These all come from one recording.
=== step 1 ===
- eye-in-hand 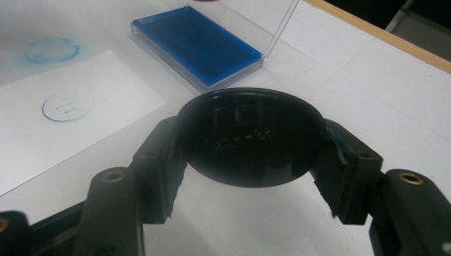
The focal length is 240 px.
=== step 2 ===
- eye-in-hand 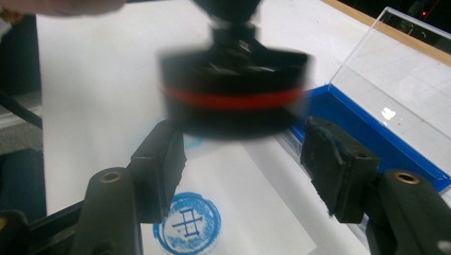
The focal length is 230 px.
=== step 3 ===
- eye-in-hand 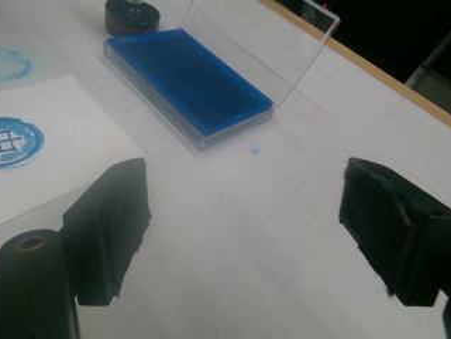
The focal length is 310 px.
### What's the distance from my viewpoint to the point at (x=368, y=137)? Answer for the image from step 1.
231 millimeters.

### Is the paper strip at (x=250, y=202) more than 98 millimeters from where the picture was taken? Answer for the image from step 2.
Yep.

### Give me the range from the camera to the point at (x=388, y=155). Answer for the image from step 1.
219 millimeters.

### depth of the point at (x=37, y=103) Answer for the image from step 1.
198 millimeters.

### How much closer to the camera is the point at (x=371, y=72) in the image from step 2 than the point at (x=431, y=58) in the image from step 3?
1111 millimeters.

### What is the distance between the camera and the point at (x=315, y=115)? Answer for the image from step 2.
217 millimeters.

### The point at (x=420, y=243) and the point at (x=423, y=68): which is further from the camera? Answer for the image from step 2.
The point at (x=423, y=68).

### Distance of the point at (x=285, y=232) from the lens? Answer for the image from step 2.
157 millimeters.

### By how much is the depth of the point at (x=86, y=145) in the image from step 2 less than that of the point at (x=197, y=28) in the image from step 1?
89 millimeters.

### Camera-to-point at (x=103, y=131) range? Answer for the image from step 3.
213 millimeters.

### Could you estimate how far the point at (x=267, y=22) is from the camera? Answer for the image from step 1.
315 millimeters.

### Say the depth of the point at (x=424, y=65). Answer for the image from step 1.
335 millimeters.

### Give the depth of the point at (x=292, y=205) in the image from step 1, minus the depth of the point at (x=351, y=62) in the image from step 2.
-143 millimeters.

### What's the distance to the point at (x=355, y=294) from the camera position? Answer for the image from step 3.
186 millimeters.

